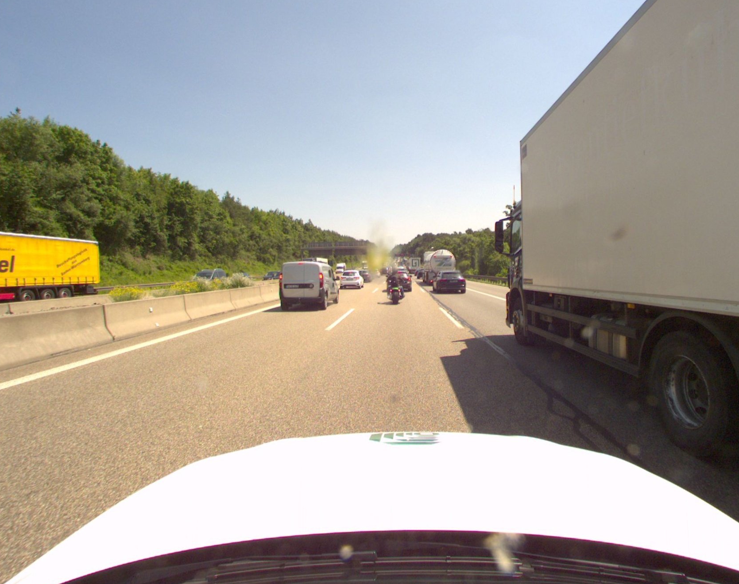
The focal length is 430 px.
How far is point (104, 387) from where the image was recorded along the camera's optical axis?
6.16m

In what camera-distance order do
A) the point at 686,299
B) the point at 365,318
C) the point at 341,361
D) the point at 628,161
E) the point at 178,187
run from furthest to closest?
the point at 178,187 > the point at 365,318 > the point at 341,361 > the point at 628,161 > the point at 686,299

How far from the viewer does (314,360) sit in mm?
7366

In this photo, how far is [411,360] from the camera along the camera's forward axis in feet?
23.7

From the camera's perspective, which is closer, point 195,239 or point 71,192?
point 71,192

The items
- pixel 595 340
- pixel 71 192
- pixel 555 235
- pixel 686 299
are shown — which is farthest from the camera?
pixel 71 192

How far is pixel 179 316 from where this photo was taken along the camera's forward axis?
42.8 ft

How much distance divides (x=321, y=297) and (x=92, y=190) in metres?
48.1

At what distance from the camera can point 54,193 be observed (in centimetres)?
4951

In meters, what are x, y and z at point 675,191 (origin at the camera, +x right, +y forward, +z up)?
(2.52, 3.32, 0.81)

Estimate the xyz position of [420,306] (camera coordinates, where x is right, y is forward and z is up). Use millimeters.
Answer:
(2209, 18009, -583)

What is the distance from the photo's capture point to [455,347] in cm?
837

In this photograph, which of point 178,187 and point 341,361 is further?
point 178,187

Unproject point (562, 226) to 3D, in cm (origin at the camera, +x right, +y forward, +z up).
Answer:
(272, 579, 91)

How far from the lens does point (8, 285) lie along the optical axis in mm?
12655

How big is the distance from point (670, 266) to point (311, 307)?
49.9 ft

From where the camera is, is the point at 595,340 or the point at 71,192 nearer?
the point at 595,340

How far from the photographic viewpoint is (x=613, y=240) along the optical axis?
14.4 feet

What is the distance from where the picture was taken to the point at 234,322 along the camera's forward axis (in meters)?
13.3

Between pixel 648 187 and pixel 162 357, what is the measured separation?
26.1 ft

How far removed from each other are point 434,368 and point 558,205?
118 inches

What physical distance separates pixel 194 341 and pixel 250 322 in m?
3.46

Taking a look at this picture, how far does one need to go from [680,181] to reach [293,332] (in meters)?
8.92
